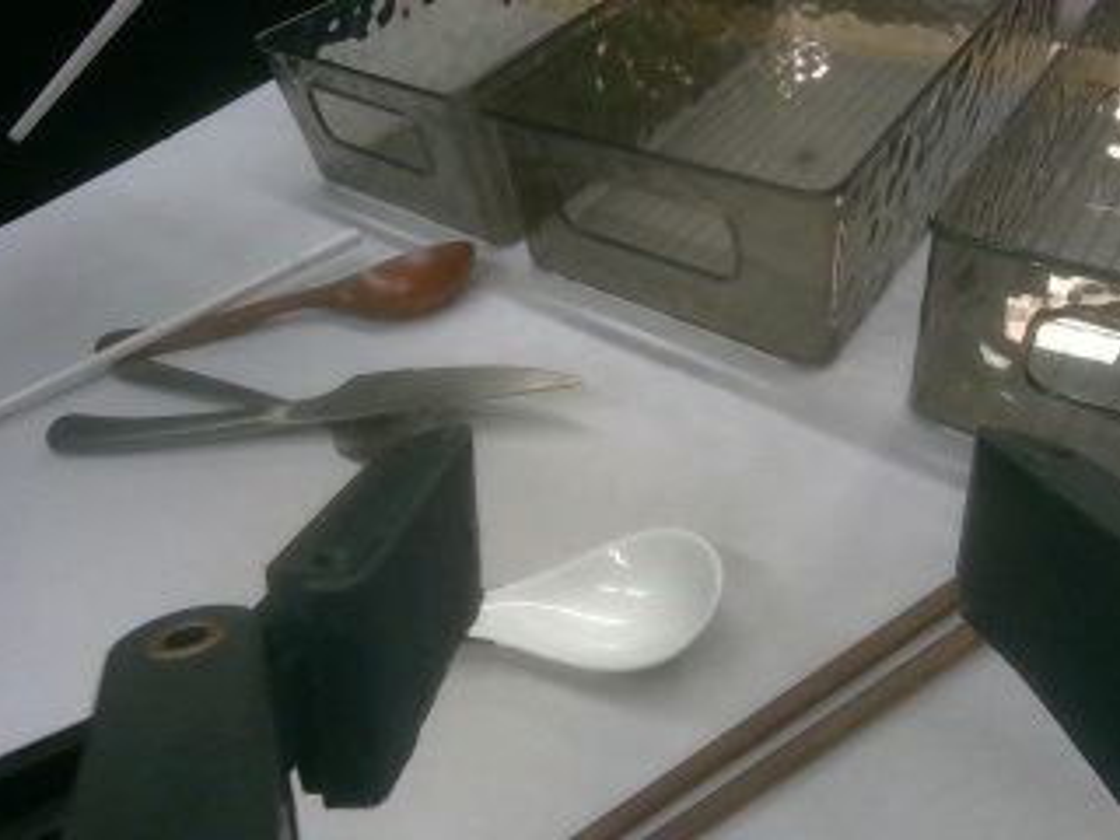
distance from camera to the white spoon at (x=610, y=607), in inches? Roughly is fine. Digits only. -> 9
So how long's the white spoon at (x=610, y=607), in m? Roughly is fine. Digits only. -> 0.07
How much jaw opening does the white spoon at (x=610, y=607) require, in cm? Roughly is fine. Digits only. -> 4
